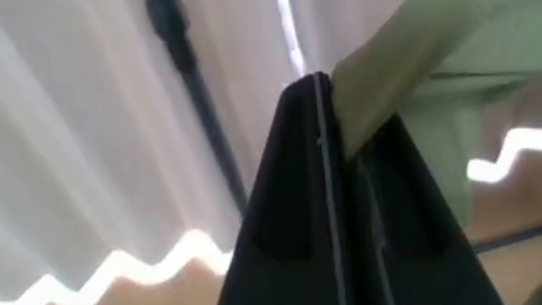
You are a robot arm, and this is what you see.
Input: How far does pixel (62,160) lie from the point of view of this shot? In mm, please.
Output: 973
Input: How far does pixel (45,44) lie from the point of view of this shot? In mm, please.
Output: 772
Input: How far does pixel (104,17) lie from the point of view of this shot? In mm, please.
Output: 753
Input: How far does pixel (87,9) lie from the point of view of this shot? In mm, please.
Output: 750
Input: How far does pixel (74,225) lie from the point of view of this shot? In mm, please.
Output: 1138
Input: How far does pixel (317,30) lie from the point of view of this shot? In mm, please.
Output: 854
